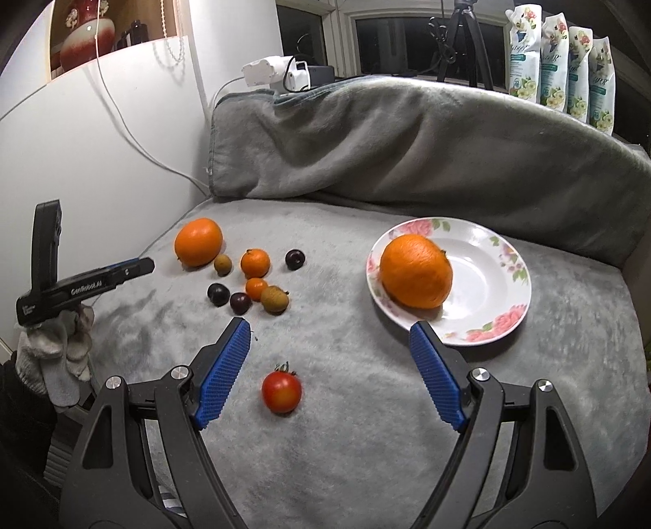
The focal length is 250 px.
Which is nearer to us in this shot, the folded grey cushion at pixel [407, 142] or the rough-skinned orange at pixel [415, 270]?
the rough-skinned orange

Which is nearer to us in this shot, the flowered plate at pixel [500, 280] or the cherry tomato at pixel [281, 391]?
the cherry tomato

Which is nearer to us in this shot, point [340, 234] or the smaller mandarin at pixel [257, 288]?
the smaller mandarin at pixel [257, 288]

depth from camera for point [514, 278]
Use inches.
8.3 inches

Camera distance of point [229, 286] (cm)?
29.3 centimetres

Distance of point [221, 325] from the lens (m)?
0.243 metres

